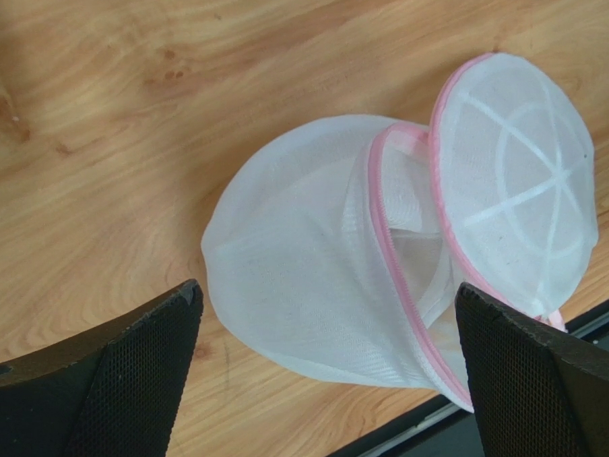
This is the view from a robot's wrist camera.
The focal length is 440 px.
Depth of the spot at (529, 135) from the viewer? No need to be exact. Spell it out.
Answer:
Two hundred thirty-four millimetres
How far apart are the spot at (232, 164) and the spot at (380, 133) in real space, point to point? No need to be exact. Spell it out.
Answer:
Ninety-four millimetres
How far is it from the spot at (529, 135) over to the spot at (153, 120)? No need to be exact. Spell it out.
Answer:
Two hundred nine millimetres
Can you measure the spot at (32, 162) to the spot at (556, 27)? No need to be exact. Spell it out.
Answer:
Three hundred twenty-nine millimetres
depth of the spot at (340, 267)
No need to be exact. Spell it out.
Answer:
One hundred eighty-four millimetres
